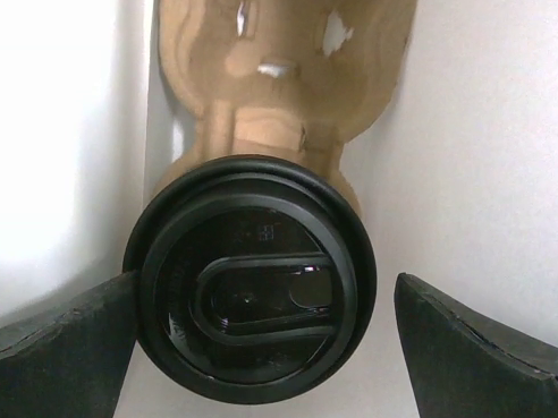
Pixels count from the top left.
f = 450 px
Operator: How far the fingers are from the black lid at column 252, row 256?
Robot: roughly 1.9 centimeters
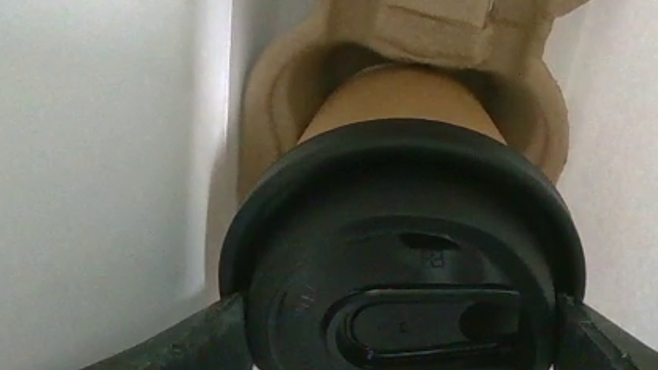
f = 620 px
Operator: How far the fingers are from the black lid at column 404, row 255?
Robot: roughly 2.6 centimeters
